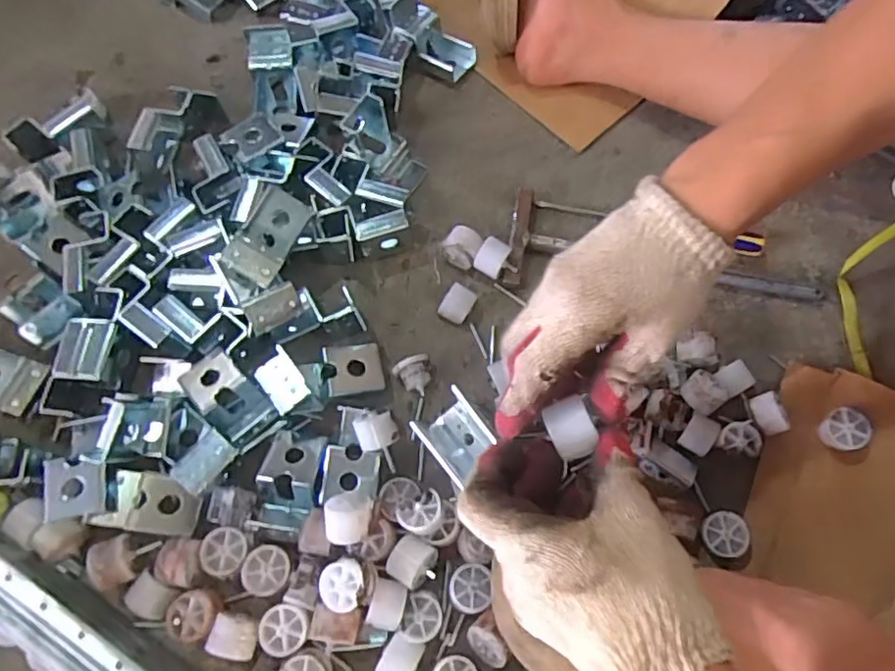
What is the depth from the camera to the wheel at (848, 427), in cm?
51.2
